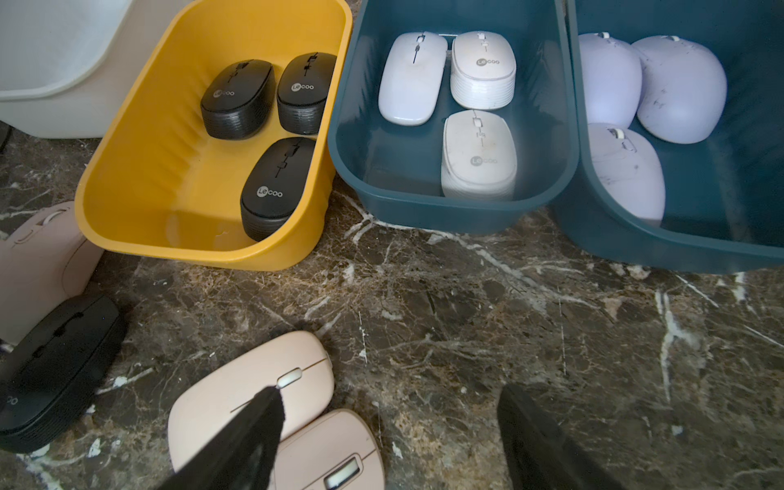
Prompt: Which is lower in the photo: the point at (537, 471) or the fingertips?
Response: the point at (537, 471)

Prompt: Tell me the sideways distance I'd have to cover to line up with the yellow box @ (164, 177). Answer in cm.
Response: left by 20.0 cm

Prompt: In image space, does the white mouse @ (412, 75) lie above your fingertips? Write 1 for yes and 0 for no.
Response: 1

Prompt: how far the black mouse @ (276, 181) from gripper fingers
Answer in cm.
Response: 18.0 cm

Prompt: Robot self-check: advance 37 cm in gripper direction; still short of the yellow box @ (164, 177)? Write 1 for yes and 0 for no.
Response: 0

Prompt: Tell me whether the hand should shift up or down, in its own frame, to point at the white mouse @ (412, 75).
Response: up

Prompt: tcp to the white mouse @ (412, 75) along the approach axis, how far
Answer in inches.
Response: 9.1 in

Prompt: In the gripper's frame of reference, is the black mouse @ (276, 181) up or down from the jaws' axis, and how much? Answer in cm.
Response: up by 3.2 cm

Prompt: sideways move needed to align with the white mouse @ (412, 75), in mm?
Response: right by 18 mm

